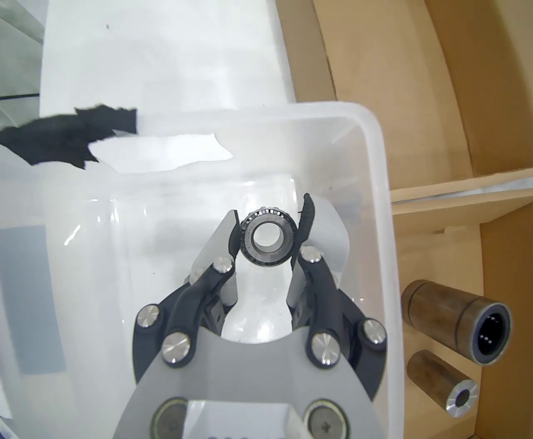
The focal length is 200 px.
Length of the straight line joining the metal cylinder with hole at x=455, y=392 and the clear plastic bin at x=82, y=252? Best guess: 13.7 inches.
